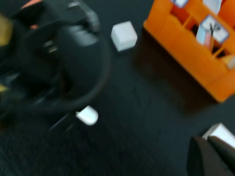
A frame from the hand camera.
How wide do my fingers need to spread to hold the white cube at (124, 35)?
4.5 cm
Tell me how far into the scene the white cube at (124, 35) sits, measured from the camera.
38.3 cm
